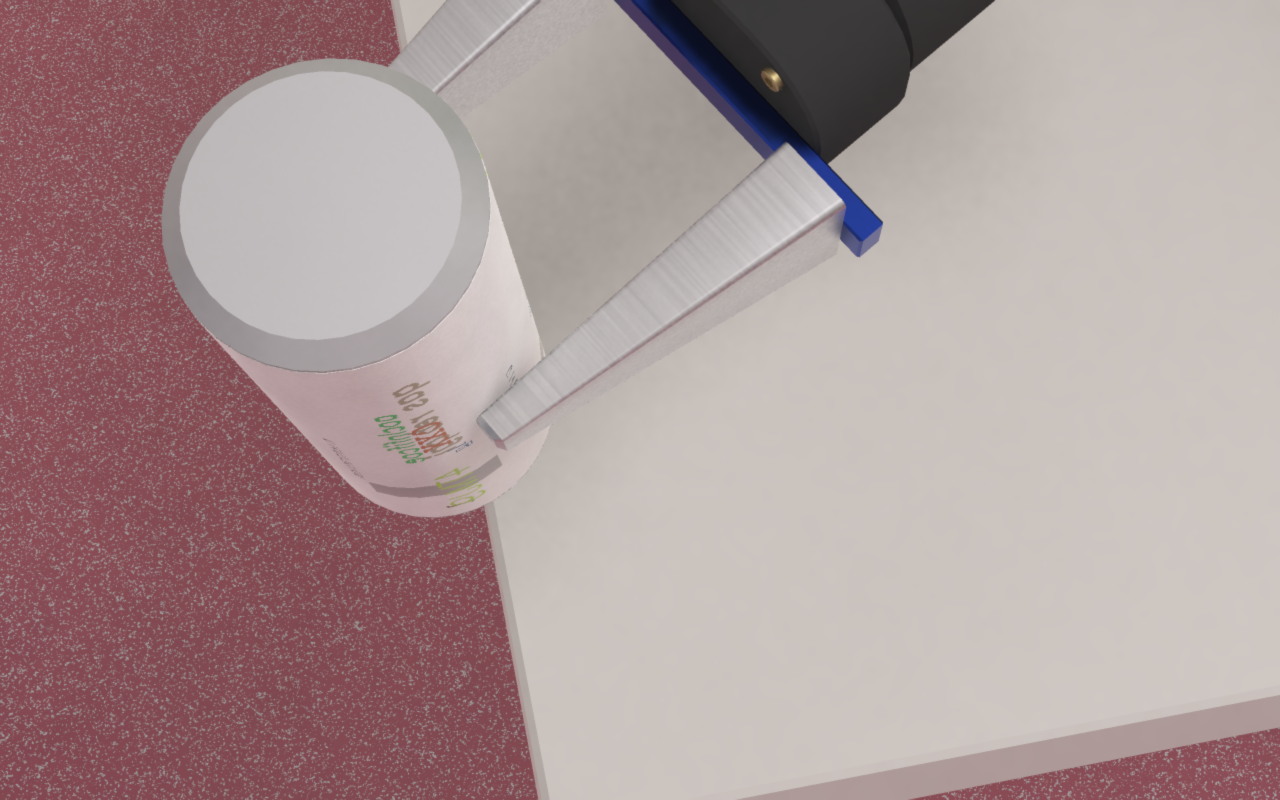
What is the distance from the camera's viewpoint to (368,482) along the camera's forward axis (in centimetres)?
39.3

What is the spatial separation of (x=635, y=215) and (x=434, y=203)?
312mm

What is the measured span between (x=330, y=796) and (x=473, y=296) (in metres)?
1.093

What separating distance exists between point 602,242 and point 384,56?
1.165 metres

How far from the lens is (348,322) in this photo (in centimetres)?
30.0

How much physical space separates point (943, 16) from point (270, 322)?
150mm

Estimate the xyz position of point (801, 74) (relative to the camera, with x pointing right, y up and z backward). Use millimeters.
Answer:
(30, 60, -356)

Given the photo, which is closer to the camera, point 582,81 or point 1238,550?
point 1238,550

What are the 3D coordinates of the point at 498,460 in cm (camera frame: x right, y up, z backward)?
(-2.9, -1.2, -39.8)

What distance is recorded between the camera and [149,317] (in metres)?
1.566

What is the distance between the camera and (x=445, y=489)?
1.305 feet

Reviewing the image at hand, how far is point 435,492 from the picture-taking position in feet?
1.307

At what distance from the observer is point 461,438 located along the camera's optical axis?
0.366 meters

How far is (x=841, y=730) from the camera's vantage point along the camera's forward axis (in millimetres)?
519

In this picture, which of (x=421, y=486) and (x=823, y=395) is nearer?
(x=421, y=486)

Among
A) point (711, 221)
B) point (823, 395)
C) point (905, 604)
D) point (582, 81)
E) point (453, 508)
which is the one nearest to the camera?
point (711, 221)

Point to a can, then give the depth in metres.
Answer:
(358, 276), 0.302 metres

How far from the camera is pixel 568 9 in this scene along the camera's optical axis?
1.259 ft
